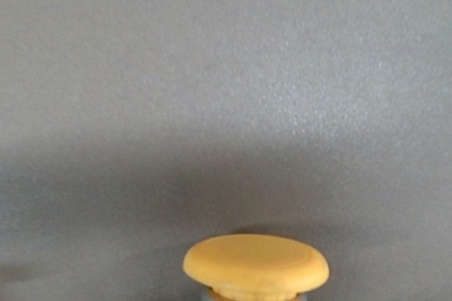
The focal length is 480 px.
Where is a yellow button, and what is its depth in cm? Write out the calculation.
Pixel: (247, 267)
Endpoints: (183, 265), (328, 273)
Apparent size = √((328 − 183)² + (273 − 265)²) = 145 px
Real size ≈ 4.1 cm
Depth = focal length × real size / apparent size = 480 × 4.1 / 145 = 13.6 cm
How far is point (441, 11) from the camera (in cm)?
14.2
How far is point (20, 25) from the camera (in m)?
0.141
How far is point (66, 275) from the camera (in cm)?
15.0
